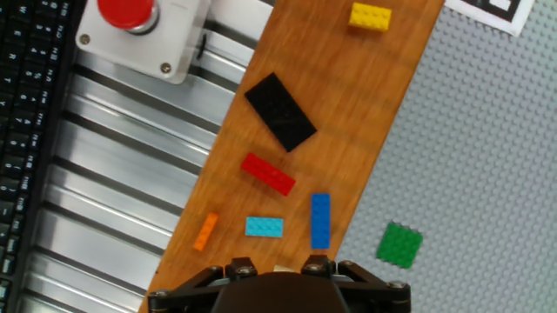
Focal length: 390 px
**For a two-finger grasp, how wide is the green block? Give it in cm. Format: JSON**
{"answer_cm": 3.3}

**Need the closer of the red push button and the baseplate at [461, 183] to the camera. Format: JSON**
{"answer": "red push button"}

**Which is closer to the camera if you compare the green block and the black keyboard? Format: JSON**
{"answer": "black keyboard"}

